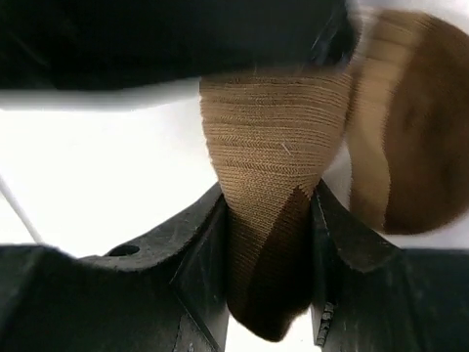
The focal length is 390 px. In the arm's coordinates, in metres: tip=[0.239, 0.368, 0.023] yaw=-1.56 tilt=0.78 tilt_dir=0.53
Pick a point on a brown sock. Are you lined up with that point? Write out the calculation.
Brown sock: pixel (274, 129)
Where the gripper would land if it went straight down: (287, 172)
Offset right in the image: about 0.019 m (as if seen from straight overhead; perspective puts the point's pixel left of the landing spot)
Offset up in the image: about 0.028 m
Image right, in the arm's axes = (cos(yaw), sin(yaw)) = (cos(-1.56), sin(-1.56)) = (0.011, -1.000)
Image up, in the arm's axes = (-sin(yaw), cos(yaw)) = (1.000, 0.011)
Move = offset right * image right + offset up * image up = 0.019 * (0.011, -1.000) + 0.028 * (1.000, 0.011) = (0.028, -0.019) m
Goal = tip + move = (0.239, 0.368) + (0.028, -0.019) = (0.267, 0.349) m
Length of the move = sqrt(0.028^2 + (-0.019)^2) = 0.034 m
Lined up (within 0.02 m)? 0.034 >= 0.02, so no
